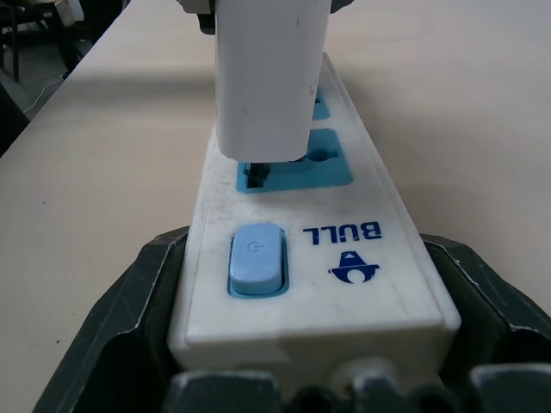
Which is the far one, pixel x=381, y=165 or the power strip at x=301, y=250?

Pixel x=381, y=165

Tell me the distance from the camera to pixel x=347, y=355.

2.5 inches

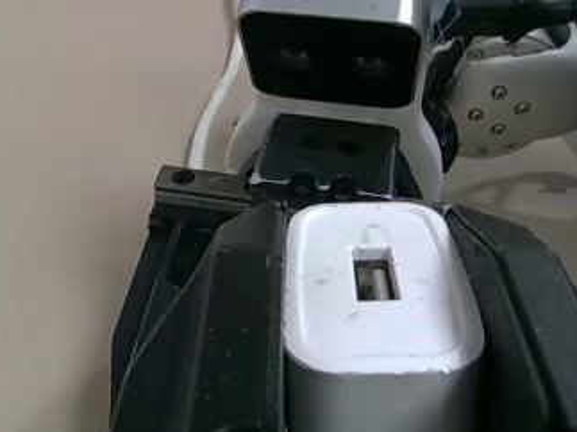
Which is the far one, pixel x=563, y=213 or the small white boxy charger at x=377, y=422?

Pixel x=563, y=213

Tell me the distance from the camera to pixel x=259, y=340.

2.7 inches

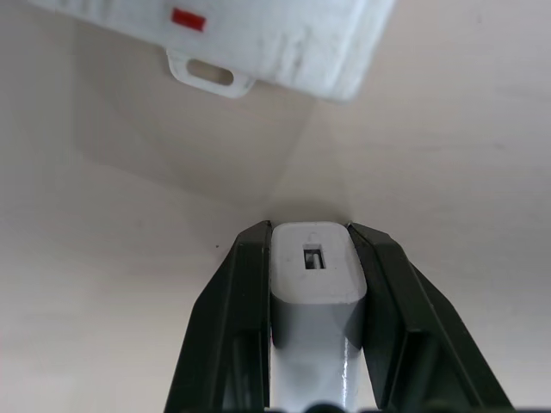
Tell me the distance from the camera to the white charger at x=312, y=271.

3.1 inches

